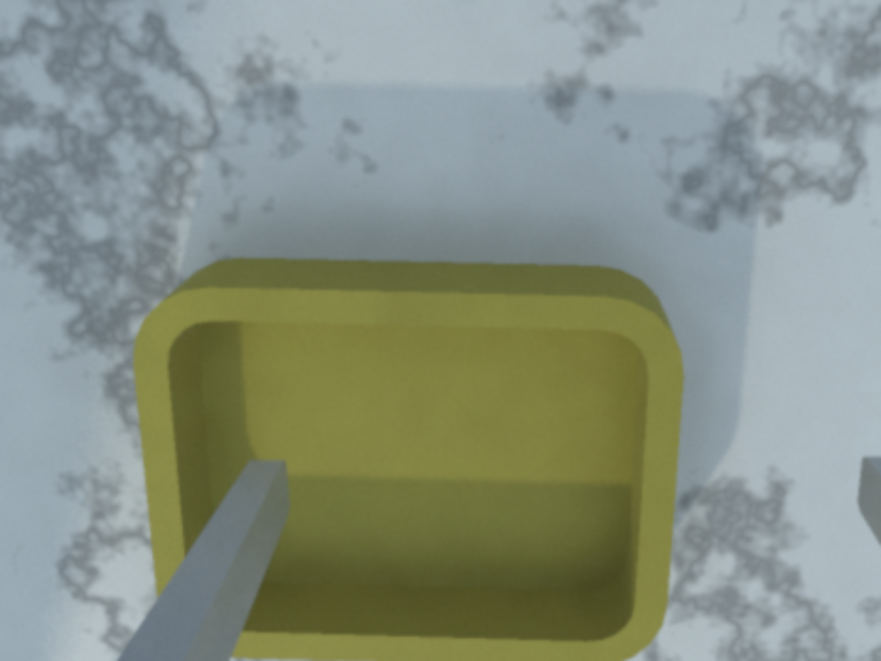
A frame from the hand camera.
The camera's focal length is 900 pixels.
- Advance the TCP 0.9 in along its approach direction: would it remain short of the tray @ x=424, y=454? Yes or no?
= Yes.
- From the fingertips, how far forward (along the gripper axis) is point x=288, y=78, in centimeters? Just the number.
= 4.8
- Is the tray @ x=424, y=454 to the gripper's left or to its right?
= left
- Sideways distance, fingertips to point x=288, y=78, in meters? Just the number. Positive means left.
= +0.060
